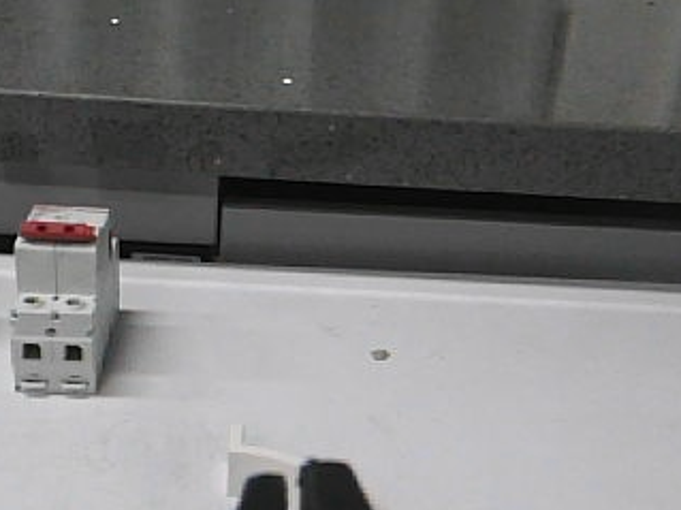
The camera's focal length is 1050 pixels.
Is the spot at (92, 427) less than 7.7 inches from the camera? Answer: no
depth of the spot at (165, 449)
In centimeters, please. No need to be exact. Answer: About 43 centimeters from the camera.
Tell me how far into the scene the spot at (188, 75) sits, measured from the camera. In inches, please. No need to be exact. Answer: 23 inches, roughly.
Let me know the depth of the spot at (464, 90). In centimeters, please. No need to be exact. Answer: Roughly 61 centimeters.
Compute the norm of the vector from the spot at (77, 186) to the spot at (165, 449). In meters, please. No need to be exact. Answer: About 0.19 meters, straight-line.
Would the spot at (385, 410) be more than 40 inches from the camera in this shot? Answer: no
